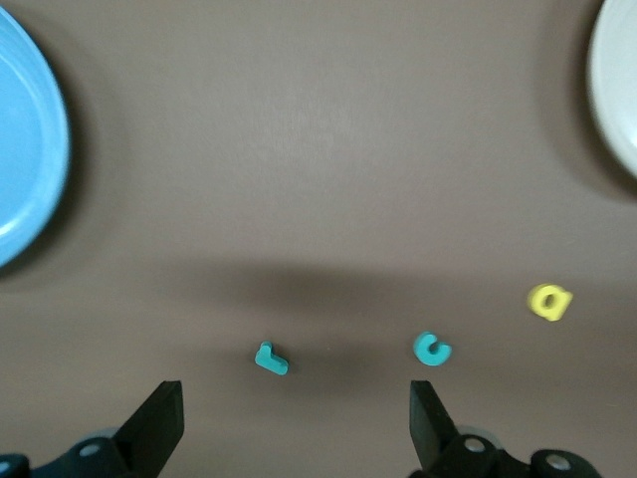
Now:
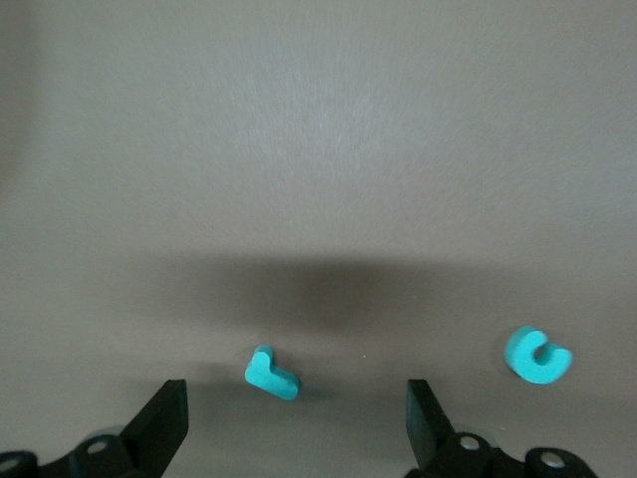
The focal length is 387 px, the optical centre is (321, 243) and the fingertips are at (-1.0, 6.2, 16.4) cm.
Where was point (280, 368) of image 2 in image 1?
[277, 355]
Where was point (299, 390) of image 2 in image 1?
[288, 369]
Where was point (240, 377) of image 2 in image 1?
[247, 354]
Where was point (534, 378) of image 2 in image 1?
[429, 362]
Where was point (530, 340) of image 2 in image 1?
[427, 339]
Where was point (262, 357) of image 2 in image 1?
[266, 348]
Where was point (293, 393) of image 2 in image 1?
[284, 371]
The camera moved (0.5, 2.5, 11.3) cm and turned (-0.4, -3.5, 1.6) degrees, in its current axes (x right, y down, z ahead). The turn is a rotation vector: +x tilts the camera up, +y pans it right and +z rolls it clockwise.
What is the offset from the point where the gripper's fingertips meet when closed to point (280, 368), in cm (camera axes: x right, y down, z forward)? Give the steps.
Match in image 1: (277, 355)
Lens distortion: small, but the point shifts too little to triangulate reliably
Depth ≈ 17.7 cm
Right of the camera = (x - centre x) * depth / focal length = (280 - 321) * 17.7 / 387 = -1.9 cm
Down from the camera = (y - centre y) * depth / focal length = (368 - 243) * 17.7 / 387 = 5.7 cm
From the fingertips = (right, down, depth) - fingertips = (-1.9, 5.7, 17.7) - (-1.0, 6.2, 16.4) = (-0.9, -0.5, 1.3) cm
Would closing now pinch that exact spot? maybe
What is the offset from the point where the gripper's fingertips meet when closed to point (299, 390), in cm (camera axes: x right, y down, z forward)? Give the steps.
Match in image 1: (288, 369)
Lens distortion: small
Without the rotation = (288, 369) rotated by (0.4, 3.5, -1.6) degrees = (315, 366)
Parallax in y = 366 - 390 = -24 px
Pixels from centre = 366 - 243 = 123 px
Depth = (focal length * move down - pixels from centre * move ahead) / parallax = (387 * 2.5 - 123 * 11.3) / (-24) = (967.5 - 1389.9) / (-24) = -422.4 / (-24) = 17.6 cm
Right of the camera = (x - centre x) * depth / focal length = (299 - 321) * 17.6 / 387 = -1.0 cm
Down from the camera = (y - centre y) * depth / focal length = (390 - 243) * 17.6 / 387 = 6.7 cm
From the fingertips = (right, down, depth) - fingertips = (-1.0, 6.7, 17.6) - (-1.0, 6.2, 16.4) = (0.0, 0.5, 1.2) cm
Would closing now pinch that exact spot? maybe
